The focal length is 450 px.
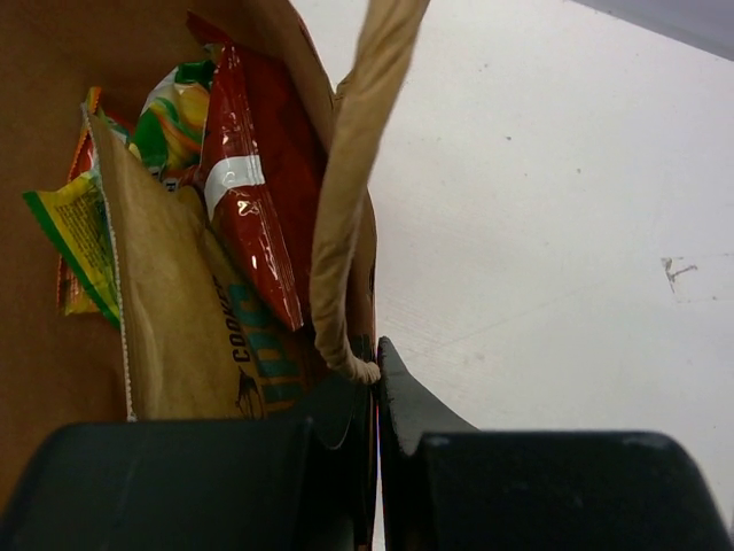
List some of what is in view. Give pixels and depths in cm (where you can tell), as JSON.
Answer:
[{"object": "yellow-green packet", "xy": [82, 224]}, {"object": "loop handle", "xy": [357, 161]}, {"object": "red packet", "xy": [258, 172], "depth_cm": 18.8}, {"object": "tan-teal cookie bag", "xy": [189, 332]}]

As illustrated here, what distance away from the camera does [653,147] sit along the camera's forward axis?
0.453 metres

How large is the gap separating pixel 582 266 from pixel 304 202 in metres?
0.320

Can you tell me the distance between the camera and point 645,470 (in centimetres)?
3.2

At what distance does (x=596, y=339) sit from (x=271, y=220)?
1.108 feet

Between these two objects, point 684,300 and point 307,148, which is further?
point 684,300

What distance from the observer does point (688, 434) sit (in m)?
0.395

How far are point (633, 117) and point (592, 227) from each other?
134mm

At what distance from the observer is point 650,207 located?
1.439ft

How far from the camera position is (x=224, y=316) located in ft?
0.582

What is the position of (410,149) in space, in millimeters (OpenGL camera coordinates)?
(32, 127, -431)

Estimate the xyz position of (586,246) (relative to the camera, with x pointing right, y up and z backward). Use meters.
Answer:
(0.199, 0.035, -0.425)

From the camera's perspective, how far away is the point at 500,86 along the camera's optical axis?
45.4 cm

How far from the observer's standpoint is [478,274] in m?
0.411

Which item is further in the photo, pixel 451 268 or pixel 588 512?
pixel 451 268

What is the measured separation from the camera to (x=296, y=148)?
0.195m

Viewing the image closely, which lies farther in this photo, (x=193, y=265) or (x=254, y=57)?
(x=254, y=57)

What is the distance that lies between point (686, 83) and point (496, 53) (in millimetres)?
207
